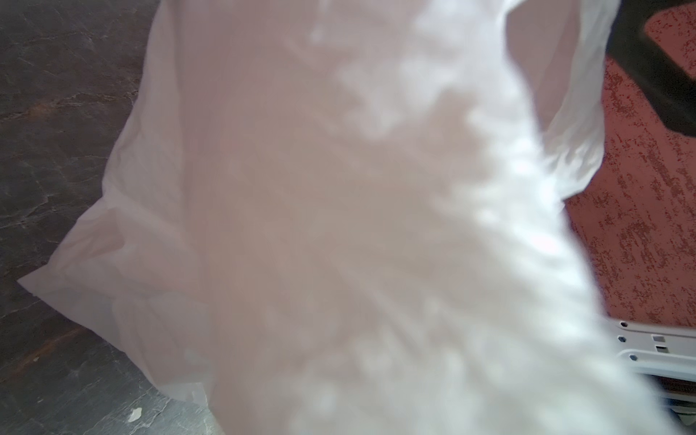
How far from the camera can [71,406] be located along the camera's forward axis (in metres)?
0.17

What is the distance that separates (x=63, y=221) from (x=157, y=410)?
0.16 m

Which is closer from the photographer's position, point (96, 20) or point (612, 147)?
point (96, 20)

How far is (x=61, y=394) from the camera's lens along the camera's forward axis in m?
0.17

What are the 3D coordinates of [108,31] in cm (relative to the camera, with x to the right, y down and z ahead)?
(-24.3, -17.6, 24.9)

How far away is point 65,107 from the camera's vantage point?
0.21m

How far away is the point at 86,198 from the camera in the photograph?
204 mm

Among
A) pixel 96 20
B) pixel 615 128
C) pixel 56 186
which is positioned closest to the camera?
pixel 56 186

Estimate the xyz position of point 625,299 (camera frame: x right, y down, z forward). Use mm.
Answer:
(558, 156, 485)

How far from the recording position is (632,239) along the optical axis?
1.555 ft

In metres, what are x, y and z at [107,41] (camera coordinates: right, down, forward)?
(-0.240, -0.165, 0.246)

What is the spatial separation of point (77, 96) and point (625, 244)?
0.85m

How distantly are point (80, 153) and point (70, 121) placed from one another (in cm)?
2.8

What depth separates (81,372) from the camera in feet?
0.58

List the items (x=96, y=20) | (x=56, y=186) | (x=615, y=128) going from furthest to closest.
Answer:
(x=615, y=128), (x=96, y=20), (x=56, y=186)

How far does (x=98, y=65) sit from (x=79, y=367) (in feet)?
0.82

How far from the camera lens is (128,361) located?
0.19m

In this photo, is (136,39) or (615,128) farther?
(615,128)

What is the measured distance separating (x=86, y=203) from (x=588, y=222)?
0.80m

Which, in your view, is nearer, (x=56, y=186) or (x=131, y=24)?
(x=56, y=186)

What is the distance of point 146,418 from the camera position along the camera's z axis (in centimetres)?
18.9

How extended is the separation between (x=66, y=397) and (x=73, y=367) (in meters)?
0.02

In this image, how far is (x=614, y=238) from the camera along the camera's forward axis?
49.2cm
